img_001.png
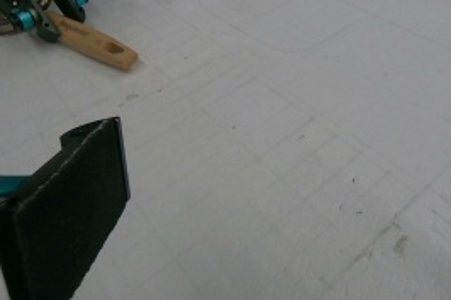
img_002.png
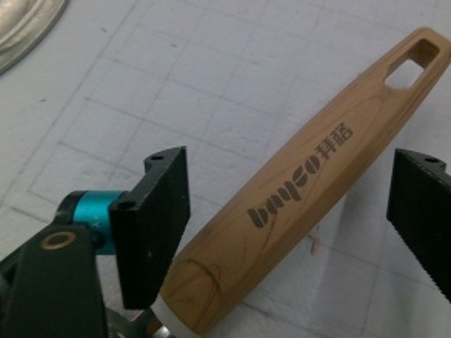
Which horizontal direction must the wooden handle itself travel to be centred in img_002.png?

left

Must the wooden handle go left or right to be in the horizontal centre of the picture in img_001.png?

right

